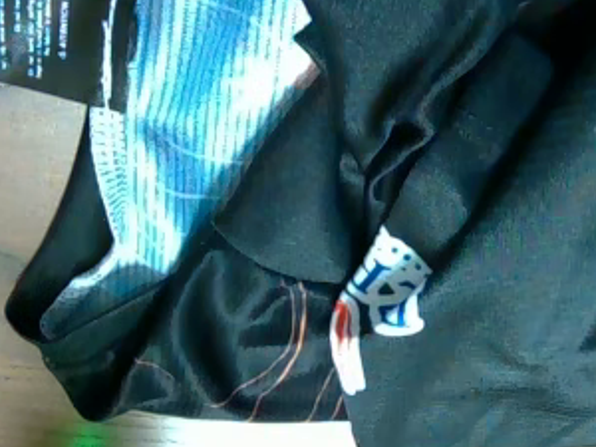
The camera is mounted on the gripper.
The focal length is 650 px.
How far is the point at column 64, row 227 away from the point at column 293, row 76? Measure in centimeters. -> 6.8
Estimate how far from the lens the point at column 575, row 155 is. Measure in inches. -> 5.5
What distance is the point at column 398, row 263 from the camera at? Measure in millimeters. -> 154
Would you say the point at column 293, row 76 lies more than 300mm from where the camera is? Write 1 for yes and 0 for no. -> 0
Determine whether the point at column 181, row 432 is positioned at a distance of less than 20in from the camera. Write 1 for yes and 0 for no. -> 1
